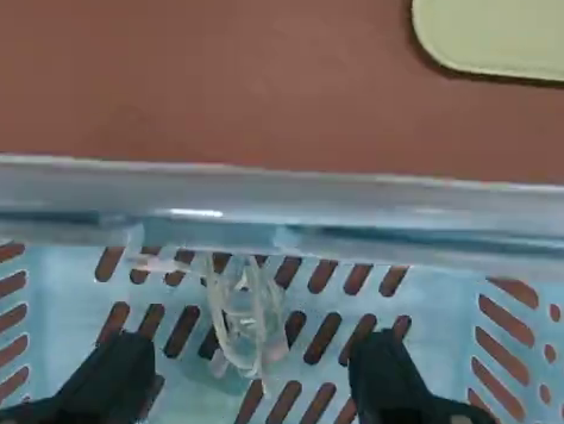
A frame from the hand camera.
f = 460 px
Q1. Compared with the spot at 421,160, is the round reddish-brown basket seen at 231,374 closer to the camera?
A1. round reddish-brown basket not found

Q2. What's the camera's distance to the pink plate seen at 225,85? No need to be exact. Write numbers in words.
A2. no pink plate visible

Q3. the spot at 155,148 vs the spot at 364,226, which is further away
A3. the spot at 155,148

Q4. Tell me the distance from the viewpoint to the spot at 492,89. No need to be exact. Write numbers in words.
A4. twenty-six centimetres

